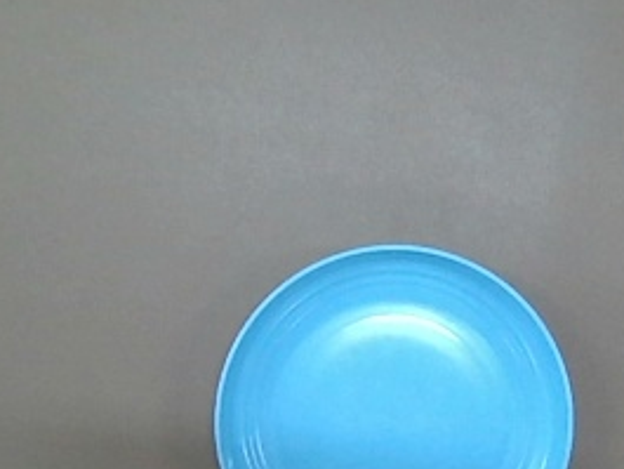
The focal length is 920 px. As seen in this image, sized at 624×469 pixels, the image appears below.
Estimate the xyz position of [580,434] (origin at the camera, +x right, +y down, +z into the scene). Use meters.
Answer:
(0.155, 0.115, 0.509)

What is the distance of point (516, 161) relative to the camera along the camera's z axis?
1.695 ft

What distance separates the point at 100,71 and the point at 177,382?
17.8cm

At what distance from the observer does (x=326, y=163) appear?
0.522m

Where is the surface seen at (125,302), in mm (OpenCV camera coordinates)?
(-105, 40, 524)

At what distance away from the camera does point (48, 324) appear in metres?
0.525

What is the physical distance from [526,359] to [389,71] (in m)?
0.176

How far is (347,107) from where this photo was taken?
20.56 inches

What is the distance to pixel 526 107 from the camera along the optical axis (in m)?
0.518

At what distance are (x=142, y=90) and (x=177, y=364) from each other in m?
0.153

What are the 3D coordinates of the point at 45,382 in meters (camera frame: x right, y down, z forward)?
(-0.152, 0.085, 0.524)

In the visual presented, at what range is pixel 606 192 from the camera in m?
0.514

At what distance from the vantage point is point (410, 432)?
507mm

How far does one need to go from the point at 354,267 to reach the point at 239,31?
0.145 metres

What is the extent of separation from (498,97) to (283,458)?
23.5 centimetres

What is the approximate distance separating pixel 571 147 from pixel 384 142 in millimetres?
104

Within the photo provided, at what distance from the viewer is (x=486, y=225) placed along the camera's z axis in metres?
0.516

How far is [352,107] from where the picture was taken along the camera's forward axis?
52.2cm
